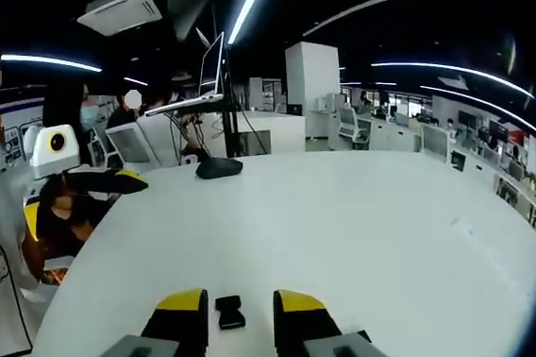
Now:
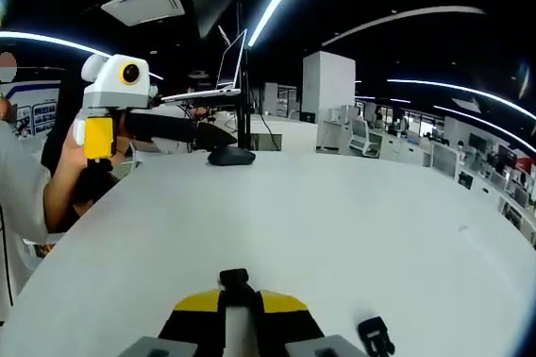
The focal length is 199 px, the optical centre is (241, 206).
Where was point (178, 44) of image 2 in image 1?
[158, 48]
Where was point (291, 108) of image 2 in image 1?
[277, 101]
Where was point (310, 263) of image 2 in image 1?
[301, 280]
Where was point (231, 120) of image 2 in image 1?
[218, 121]
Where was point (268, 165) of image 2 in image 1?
[258, 171]
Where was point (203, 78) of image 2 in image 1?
[186, 80]
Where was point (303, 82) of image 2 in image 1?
[287, 74]
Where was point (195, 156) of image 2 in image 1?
[184, 169]
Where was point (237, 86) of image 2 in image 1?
[219, 91]
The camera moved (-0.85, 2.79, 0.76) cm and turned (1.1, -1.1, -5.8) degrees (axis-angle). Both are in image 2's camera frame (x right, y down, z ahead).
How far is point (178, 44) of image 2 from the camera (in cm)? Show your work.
Same point in image 1: (158, 48)
Lens distortion: too large to triangulate
Estimated depth ~ 331.5 cm
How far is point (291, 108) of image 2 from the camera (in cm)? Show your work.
Same point in image 1: (277, 101)
Lens distortion: too large to triangulate
Estimated depth ~ 486.1 cm
